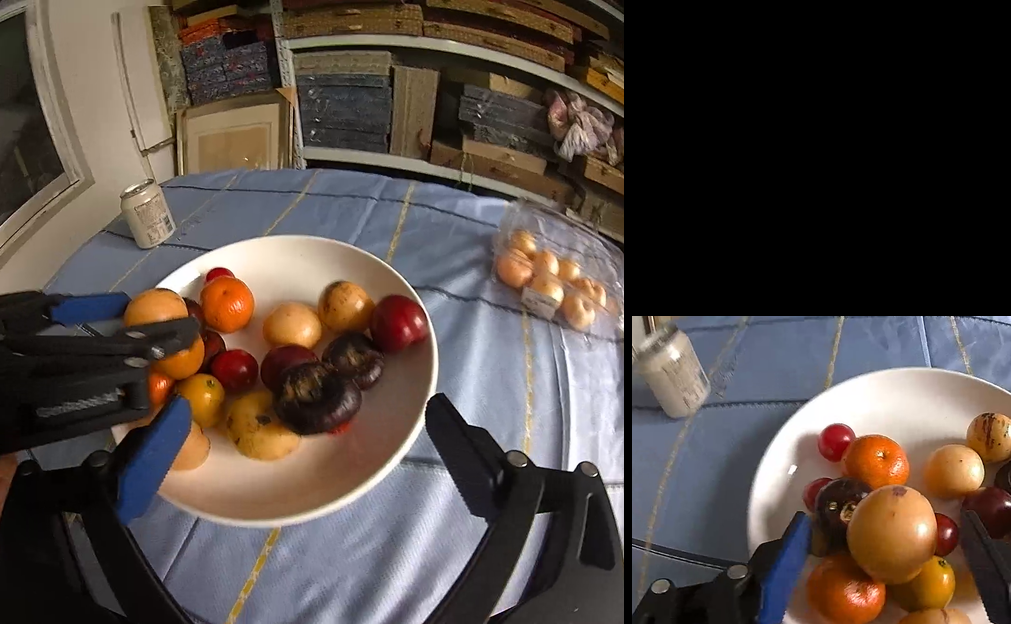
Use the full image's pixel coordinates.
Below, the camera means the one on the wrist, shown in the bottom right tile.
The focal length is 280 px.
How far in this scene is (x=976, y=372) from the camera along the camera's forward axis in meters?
0.27

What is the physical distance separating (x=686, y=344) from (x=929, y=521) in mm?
276

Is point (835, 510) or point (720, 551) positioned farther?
point (720, 551)

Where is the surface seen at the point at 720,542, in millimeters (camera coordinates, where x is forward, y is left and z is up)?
(218, 85, -60)

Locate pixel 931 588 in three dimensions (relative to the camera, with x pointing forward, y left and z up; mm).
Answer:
(138, -57, -67)

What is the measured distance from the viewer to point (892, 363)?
0.29 meters

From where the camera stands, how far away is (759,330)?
36.4 cm

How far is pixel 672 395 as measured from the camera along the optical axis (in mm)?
264

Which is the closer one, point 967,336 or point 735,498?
point 735,498

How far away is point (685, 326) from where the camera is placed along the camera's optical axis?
0.41m

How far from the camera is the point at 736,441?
0.27 meters

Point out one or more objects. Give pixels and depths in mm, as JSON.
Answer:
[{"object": "yellow-orange fruit", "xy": [892, 533], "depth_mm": 102}]

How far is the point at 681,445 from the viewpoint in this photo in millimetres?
276

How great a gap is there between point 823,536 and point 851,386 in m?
0.13

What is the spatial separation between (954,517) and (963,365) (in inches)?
7.55

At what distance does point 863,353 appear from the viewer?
308 mm

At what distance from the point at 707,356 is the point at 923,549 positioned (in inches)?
14.59

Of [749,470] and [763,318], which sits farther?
[763,318]
